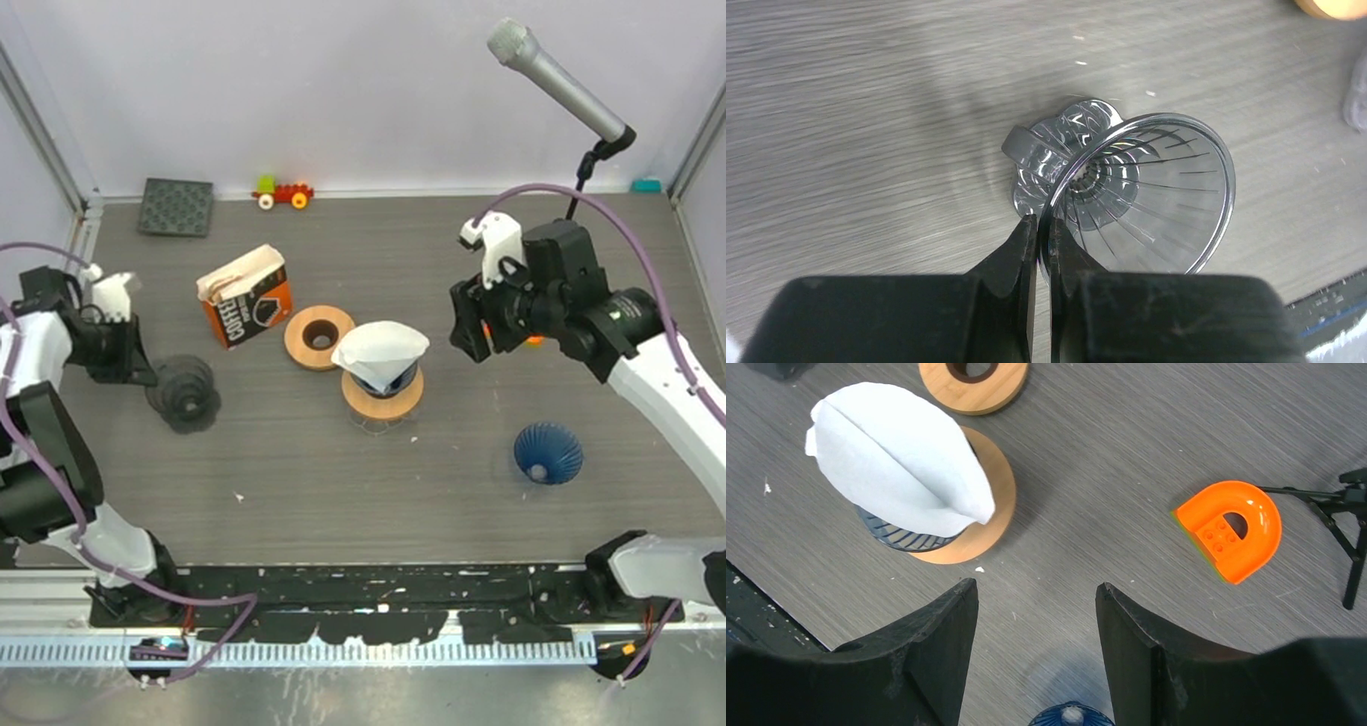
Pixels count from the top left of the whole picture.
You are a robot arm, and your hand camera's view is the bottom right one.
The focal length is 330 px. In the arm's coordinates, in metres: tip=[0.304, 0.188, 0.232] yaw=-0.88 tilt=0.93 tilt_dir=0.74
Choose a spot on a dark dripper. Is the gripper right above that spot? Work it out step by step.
Dark dripper: at (896, 535)
Where the gripper would land: (1051, 575)
Error right in the image ~ -0.107 m
Error up in the image ~ 0.031 m
Image right, in the arm's axes = (cos(yaw), sin(yaw)) = (cos(-0.88), sin(-0.88)) = (0.637, -0.771)
Image up, in the arm's axes = (-sin(yaw), cos(yaw)) = (0.771, 0.637)
Move = error right * image right + error up * image up = -0.107 * (0.637, -0.771) + 0.031 * (0.771, 0.637) = (-0.044, 0.102) m
Goal = tip + move = (0.304, 0.188) + (-0.044, 0.102) = (0.260, 0.290) m
Distance to move = sqrt((-0.044)**2 + 0.102**2) = 0.111 m
Lined up (within 0.02 m)? 0.111 >= 0.02, so no
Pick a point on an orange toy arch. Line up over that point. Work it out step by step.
Orange toy arch: at (1231, 530)
Where the gripper would land: (1051, 575)
Error right in the image ~ 0.181 m
Error up in the image ~ 0.045 m
Image right, in the arm's axes = (cos(yaw), sin(yaw)) = (cos(-0.88), sin(-0.88)) = (0.637, -0.771)
Image up, in the arm's axes = (-sin(yaw), cos(yaw)) = (0.771, 0.637)
Move = error right * image right + error up * image up = 0.181 * (0.637, -0.771) + 0.045 * (0.771, 0.637) = (0.150, -0.111) m
Goal = tip + move = (0.304, 0.188) + (0.150, -0.111) = (0.454, 0.077) m
Distance to move = sqrt(0.150**2 + (-0.111)**2) = 0.187 m
Lined up already (within 0.02 m)? 0.187 >= 0.02, so no
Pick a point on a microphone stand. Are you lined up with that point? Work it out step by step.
Microphone stand: at (1356, 505)
Where the gripper would land: (1051, 575)
Error right in the image ~ 0.273 m
Error up in the image ~ 0.062 m
Image right, in the arm's axes = (cos(yaw), sin(yaw)) = (cos(-0.88), sin(-0.88)) = (0.637, -0.771)
Image up, in the arm's axes = (-sin(yaw), cos(yaw)) = (0.771, 0.637)
Move = error right * image right + error up * image up = 0.273 * (0.637, -0.771) + 0.062 * (0.771, 0.637) = (0.222, -0.171) m
Goal = tip + move = (0.304, 0.188) + (0.222, -0.171) = (0.526, 0.017) m
Distance to move = sqrt(0.222**2 + (-0.171)**2) = 0.280 m
Lined up (within 0.02 m)? 0.280 >= 0.02, so no
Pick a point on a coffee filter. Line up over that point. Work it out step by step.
Coffee filter: at (896, 468)
Where the gripper would land: (1051, 575)
Error right in the image ~ -0.081 m
Error up in the image ~ 0.065 m
Image right, in the arm's axes = (cos(yaw), sin(yaw)) = (cos(-0.88), sin(-0.88)) = (0.637, -0.771)
Image up, in the arm's axes = (-sin(yaw), cos(yaw)) = (0.771, 0.637)
Move = error right * image right + error up * image up = -0.081 * (0.637, -0.771) + 0.065 * (0.771, 0.637) = (-0.001, 0.104) m
Goal = tip + move = (0.304, 0.188) + (-0.001, 0.104) = (0.303, 0.292) m
Distance to move = sqrt((-0.001)**2 + 0.104**2) = 0.104 m
Lined up already (within 0.02 m)? 0.104 >= 0.02, so no
